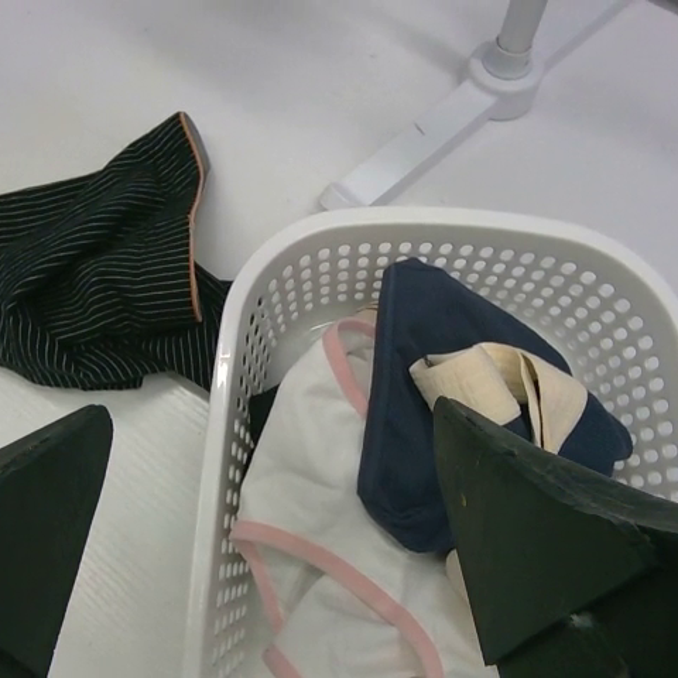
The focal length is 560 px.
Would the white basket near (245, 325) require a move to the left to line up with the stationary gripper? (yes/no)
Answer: No
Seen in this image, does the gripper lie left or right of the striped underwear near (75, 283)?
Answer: Right
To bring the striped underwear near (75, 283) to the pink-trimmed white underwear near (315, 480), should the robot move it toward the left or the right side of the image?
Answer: Right
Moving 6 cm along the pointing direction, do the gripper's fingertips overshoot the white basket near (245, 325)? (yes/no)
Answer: No
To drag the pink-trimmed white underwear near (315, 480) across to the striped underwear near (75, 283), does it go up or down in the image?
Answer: Up
